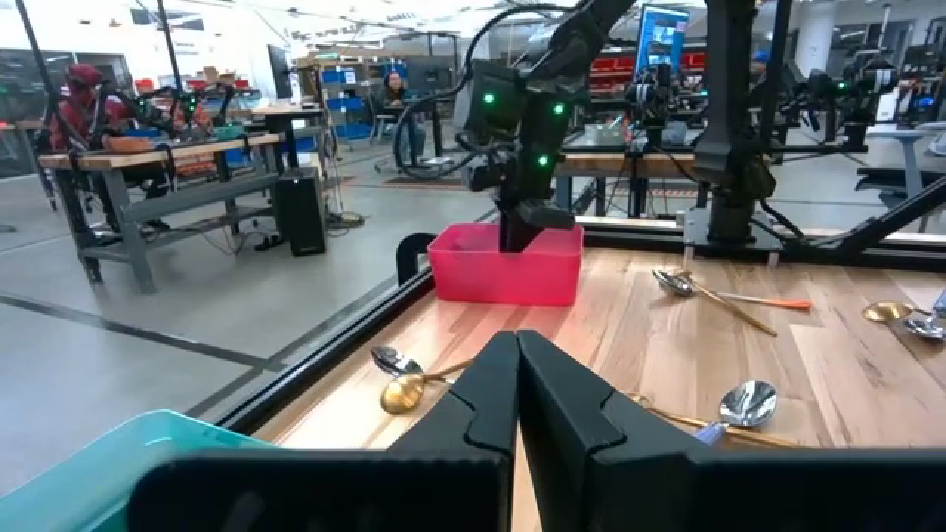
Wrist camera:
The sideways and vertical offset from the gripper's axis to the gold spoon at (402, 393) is 7.3 cm to the left and 17.9 cm down.
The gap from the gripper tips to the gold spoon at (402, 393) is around 31.3 cm.
